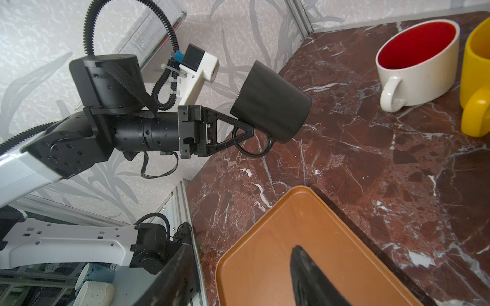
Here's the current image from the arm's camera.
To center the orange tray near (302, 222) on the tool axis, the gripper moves 0.118 metres to the right and 0.157 metres down.
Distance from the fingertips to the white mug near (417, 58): 0.413 metres.
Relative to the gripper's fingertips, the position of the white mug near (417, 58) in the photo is higher.
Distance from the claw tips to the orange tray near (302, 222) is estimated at 0.256 metres.
